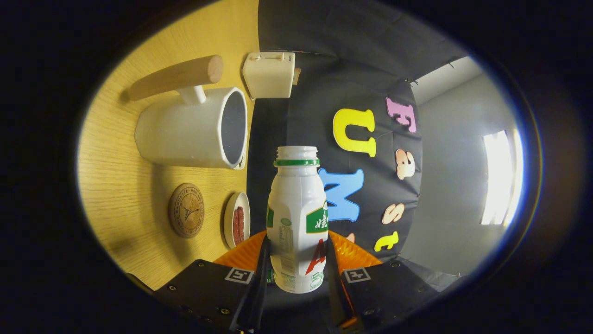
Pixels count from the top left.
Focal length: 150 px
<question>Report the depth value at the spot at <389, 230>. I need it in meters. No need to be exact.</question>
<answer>0.79m</answer>
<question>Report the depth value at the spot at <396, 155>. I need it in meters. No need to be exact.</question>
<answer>0.75m</answer>
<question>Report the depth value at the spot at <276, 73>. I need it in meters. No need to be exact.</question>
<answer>0.35m</answer>
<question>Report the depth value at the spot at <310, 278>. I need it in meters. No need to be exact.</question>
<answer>0.11m</answer>
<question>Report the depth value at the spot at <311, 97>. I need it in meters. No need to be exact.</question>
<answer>0.68m</answer>
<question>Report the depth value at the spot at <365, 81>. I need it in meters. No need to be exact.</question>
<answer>0.70m</answer>
